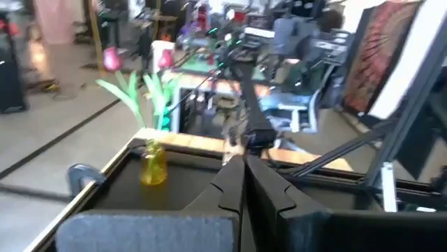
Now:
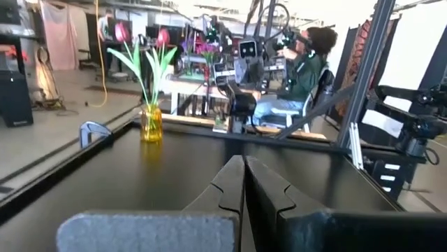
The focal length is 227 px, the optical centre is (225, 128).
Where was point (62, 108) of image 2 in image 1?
[58, 91]
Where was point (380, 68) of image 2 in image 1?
[397, 54]
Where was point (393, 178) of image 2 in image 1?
hidden
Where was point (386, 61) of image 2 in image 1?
[403, 47]
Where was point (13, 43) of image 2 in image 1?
[1, 18]
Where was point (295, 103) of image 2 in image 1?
[303, 97]
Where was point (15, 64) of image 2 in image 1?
[3, 41]
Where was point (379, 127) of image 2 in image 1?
hidden
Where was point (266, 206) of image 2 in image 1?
on the gripper
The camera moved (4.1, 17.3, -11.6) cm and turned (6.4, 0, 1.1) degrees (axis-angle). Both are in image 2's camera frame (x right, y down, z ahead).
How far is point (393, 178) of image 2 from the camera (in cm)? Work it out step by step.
In image 1: hidden, so can't triangulate
Depth by eye: about 76.6 cm
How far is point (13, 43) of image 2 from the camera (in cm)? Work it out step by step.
In image 1: (1, 18)
Lens distortion: small
Corrected for the turn = (1, 18) rotated by (-6.4, 0, -1.1) degrees = (9, 52)
Shift in y = 52 - 43 = 9 px, too small to triangulate
Depth by eye: about 338.0 cm
